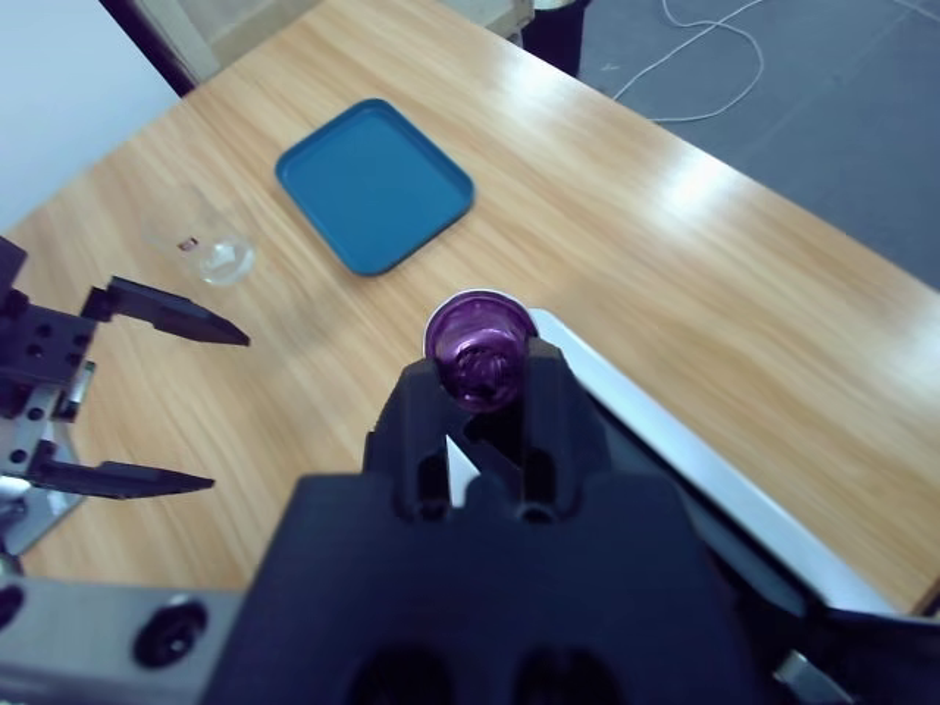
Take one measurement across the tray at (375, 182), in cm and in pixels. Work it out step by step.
Actual span ≈ 17.0 cm
Edges: (314, 228), (431, 141)
Apparent span = √((431 − 314)² + (228 − 141)²) = 146 px
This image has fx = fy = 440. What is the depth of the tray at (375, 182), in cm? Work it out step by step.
Distance from the camera = focal length × actual span ÷ apparent span = 440 × 17.0 ÷ 146 = 51.2 cm
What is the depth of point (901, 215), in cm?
116.1
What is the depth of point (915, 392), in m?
0.34
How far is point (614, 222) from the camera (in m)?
0.44
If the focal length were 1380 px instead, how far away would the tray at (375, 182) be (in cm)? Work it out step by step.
Distance from the camera = focal length × actual span ÷ apparent span = 1380 × 17.0 ÷ 146 = 160.7 cm
